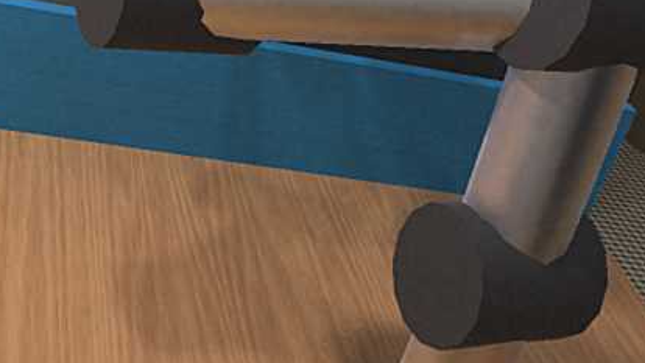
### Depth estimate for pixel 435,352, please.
~82.0 centimetres

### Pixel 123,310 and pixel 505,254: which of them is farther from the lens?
pixel 123,310

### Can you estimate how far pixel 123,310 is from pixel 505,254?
~36.4 centimetres

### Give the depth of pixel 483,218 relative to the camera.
~77.3 centimetres

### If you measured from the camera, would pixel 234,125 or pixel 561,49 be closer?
pixel 561,49

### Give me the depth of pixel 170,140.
~122.4 centimetres

